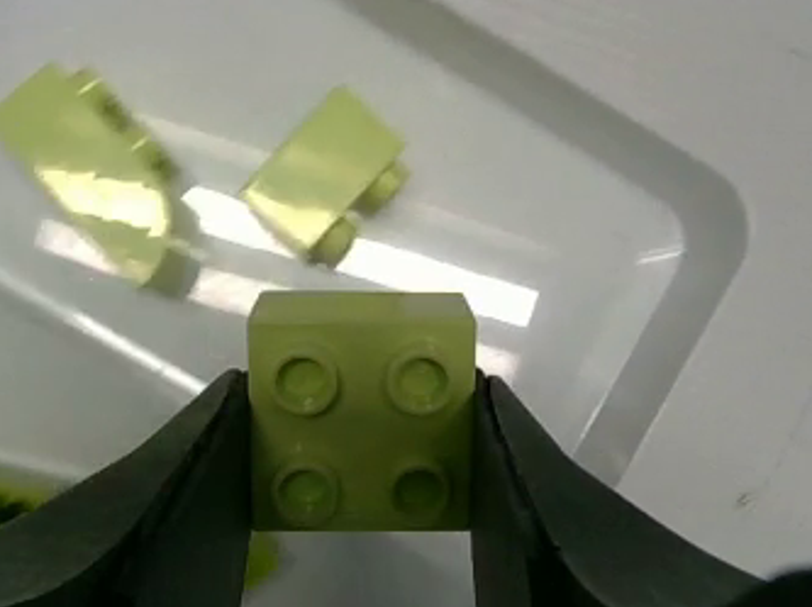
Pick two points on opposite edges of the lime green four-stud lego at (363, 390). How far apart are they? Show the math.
True span ≈ 3.4 cm
Edges: (363, 291), (363, 530)
Span in pixels = 530 - 291 = 239 px
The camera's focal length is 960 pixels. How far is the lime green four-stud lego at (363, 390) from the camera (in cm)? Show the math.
Distance from the camera = focal length × true span / span in pixels = 960 × 3.4 / 239 = 13.7 cm
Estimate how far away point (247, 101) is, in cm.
22.9
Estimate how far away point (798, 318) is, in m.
0.24
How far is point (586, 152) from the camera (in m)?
0.23
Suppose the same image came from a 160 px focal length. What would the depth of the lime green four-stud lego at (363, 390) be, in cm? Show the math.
Distance from the camera = focal length × true span / span in pixels = 160 × 3.4 / 239 = 2.3 cm
